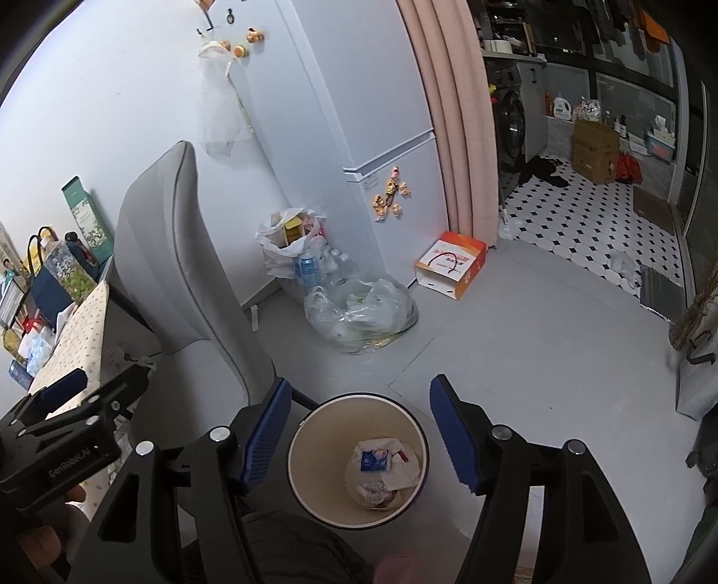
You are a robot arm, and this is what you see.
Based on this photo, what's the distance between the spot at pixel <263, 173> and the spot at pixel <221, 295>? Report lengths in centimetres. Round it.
90 cm
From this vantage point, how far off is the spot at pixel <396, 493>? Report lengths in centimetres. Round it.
51 cm
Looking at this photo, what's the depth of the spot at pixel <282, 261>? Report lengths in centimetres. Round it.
101 cm
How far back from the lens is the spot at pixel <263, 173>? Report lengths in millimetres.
1062 mm
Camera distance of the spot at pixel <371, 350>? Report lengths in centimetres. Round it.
101 cm
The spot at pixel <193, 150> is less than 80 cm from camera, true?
yes
